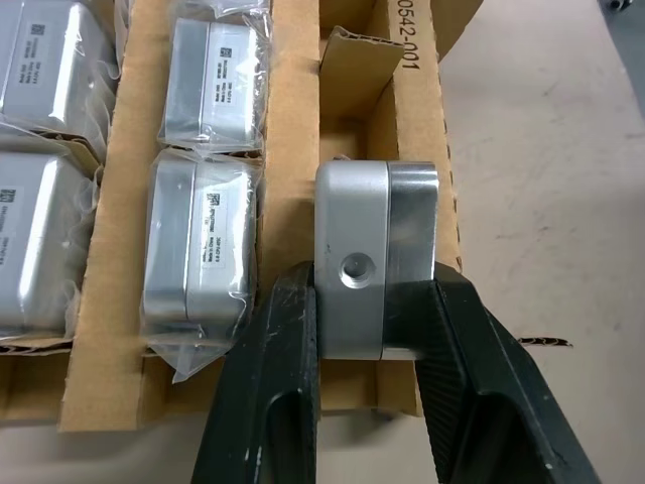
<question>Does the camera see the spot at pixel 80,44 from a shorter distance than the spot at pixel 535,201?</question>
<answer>Yes.</answer>
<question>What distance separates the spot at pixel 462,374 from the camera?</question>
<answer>2.5 in.</answer>
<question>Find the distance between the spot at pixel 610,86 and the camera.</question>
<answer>8.9 in.</answer>
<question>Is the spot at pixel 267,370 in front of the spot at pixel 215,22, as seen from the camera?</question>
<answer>Yes.</answer>
